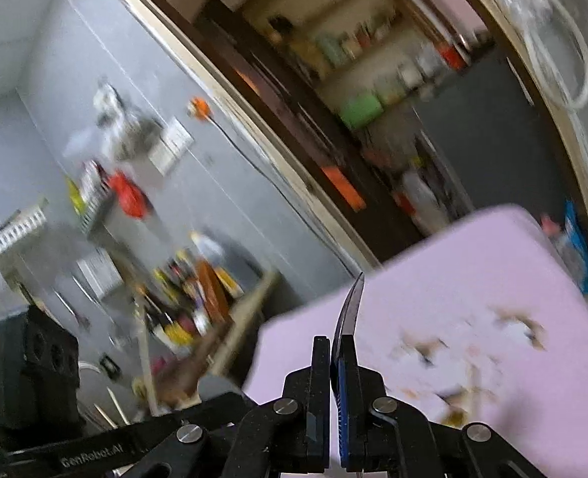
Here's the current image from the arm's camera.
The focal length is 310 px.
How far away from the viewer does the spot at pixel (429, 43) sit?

141.0 centimeters

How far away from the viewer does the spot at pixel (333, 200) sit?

86.3 centimeters

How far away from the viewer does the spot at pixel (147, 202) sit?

97.1 centimeters

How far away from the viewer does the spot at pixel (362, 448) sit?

6.0 centimeters

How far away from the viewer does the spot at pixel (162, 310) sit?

92.7 centimeters

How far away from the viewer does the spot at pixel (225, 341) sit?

71.3 centimeters

